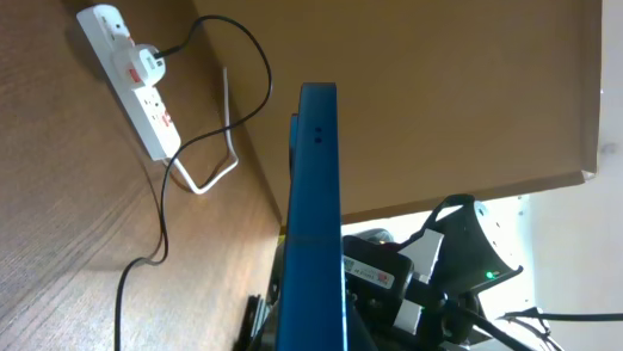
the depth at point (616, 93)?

239.4 cm

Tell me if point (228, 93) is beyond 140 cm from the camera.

no

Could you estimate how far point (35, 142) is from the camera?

37.7 cm

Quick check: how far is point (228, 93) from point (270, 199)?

28.9 cm

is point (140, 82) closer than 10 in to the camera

no

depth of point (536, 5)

75.0 cm

